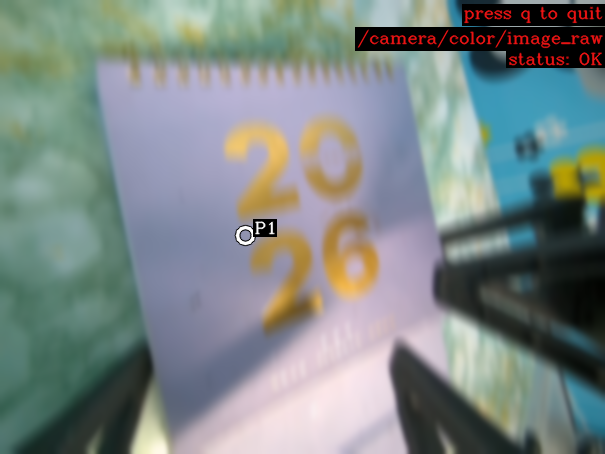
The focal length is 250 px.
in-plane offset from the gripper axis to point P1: Left 0.9 cm and up 3.2 cm.
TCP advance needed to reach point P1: 2.9 cm.
